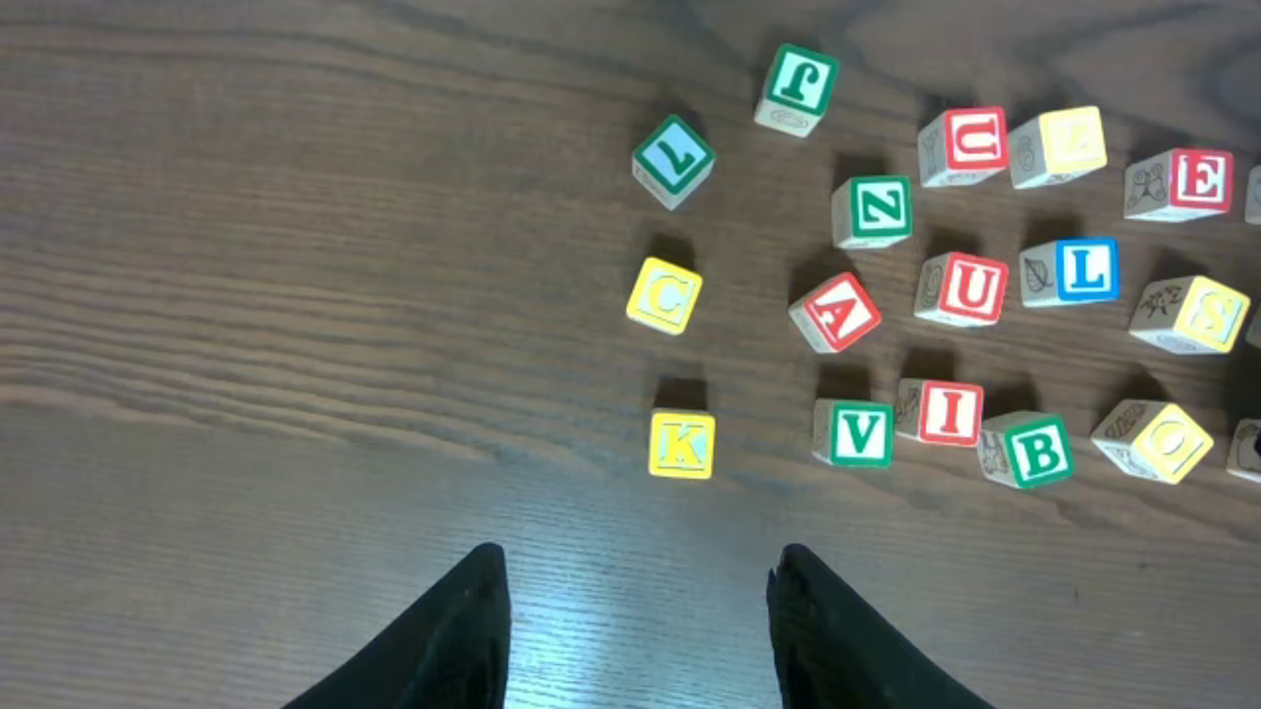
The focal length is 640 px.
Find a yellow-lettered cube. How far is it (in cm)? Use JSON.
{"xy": [666, 284], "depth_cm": 30.8}
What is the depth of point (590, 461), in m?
0.34
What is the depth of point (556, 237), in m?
0.34
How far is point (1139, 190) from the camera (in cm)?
32.8
